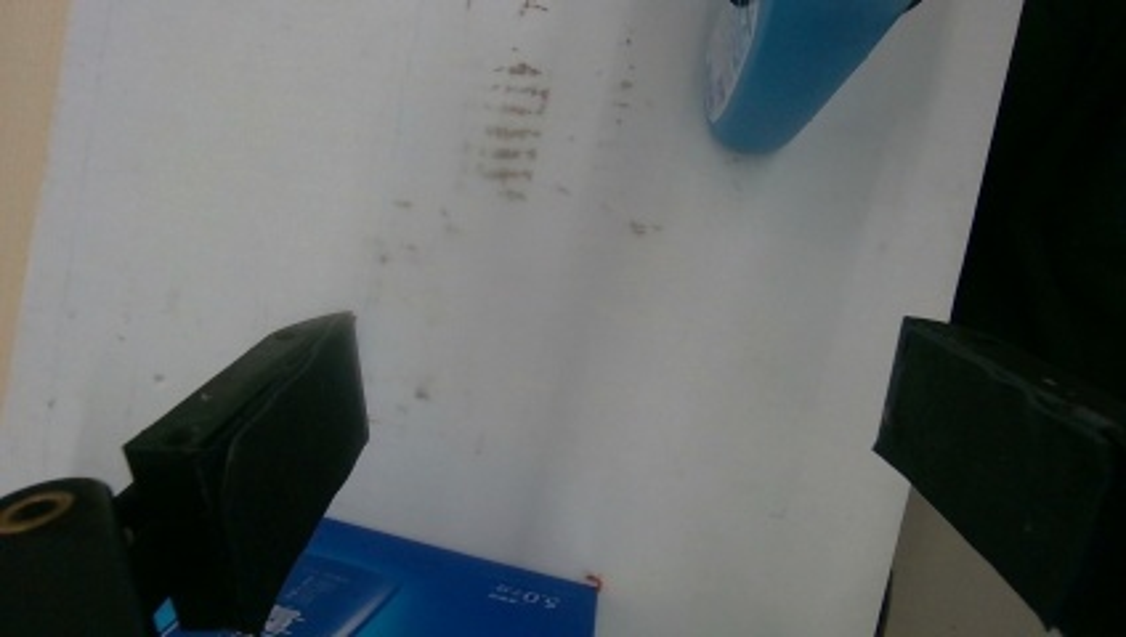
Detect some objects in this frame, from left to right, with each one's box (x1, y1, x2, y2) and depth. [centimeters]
blue box: [263, 520, 598, 637], 26.2 cm
blue bottle: [706, 0, 919, 154], 20.2 cm

